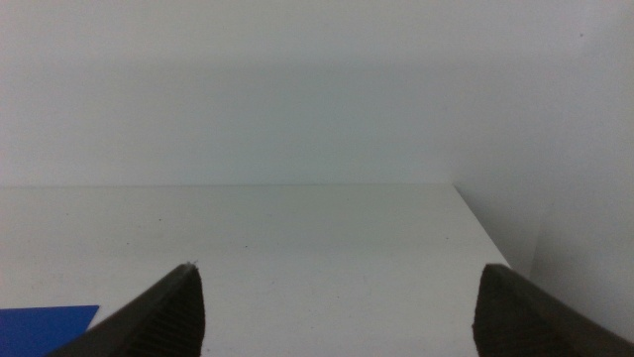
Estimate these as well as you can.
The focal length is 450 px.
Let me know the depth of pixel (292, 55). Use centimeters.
Approximately 58.8 cm.

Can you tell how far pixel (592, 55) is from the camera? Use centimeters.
Approximately 58.2 cm.

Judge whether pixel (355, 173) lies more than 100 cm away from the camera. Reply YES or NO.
NO.

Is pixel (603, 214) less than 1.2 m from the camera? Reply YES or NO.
YES.

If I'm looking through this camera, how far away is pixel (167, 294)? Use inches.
Approximately 3.7 in.

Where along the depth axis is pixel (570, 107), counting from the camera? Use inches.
Approximately 24.6 in.

